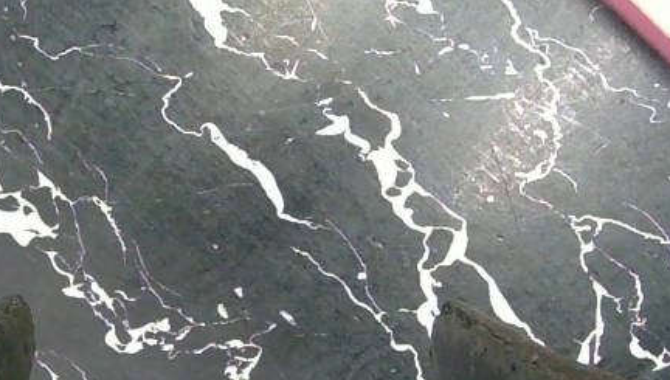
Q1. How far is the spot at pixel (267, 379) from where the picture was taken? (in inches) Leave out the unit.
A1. 11.6

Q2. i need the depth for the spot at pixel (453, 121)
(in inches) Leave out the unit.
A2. 11.0

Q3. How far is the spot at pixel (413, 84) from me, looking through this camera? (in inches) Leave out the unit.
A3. 10.8

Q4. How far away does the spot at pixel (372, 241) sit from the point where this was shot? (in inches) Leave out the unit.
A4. 11.3

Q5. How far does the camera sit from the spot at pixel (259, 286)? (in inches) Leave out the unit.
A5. 11.3

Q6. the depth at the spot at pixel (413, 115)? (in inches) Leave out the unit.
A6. 10.9

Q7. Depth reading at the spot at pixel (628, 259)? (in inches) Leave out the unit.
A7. 11.5

